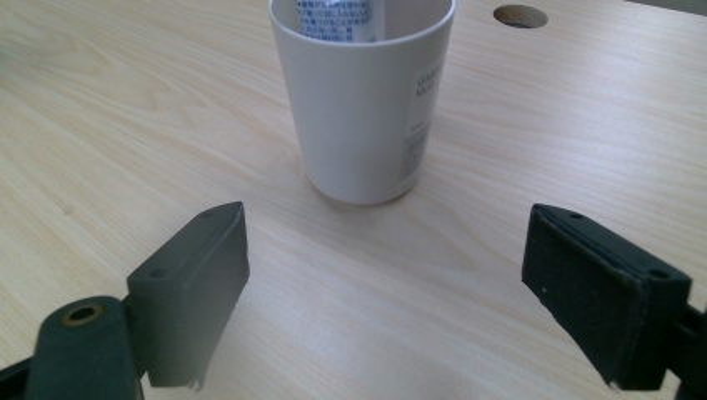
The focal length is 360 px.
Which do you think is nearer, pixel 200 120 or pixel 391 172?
pixel 391 172

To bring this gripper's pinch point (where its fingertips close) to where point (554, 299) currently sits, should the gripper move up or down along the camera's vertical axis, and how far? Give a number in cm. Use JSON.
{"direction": "down", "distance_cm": 1.7}

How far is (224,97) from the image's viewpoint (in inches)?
10.59

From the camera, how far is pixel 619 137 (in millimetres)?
235

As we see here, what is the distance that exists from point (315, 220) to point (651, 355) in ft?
0.50

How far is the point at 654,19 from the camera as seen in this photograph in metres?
0.33

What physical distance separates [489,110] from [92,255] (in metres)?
0.26

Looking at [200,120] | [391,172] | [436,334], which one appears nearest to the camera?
[436,334]

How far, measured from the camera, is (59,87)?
0.28 m

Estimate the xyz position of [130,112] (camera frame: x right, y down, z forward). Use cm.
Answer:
(-16.1, -6.3, 26.1)

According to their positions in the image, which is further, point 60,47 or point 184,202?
point 60,47

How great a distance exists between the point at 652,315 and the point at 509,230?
131mm

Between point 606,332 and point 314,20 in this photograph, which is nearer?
point 606,332

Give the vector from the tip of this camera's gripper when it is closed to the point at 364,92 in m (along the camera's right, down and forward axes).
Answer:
(-0.004, -0.047, 0.026)

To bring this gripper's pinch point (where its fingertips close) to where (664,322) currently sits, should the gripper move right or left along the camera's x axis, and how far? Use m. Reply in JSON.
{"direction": "right", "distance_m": 0.046}

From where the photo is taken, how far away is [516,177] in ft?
0.70

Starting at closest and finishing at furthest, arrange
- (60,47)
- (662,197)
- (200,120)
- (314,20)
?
1. (314,20)
2. (662,197)
3. (200,120)
4. (60,47)

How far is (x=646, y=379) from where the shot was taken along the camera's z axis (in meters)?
0.07

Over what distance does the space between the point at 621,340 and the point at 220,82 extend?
289 millimetres

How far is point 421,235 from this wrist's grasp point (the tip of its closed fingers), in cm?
8.2

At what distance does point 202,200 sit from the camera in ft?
0.68

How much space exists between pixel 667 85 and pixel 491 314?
9.66 inches

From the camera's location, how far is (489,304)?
16.5 centimetres

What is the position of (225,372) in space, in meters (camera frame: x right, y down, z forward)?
(-0.052, 0.071, 0.148)

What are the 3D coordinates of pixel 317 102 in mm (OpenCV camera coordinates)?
(-14, -40, 149)

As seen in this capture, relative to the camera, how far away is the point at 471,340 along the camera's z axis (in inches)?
6.11

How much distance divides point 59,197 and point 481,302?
0.785ft
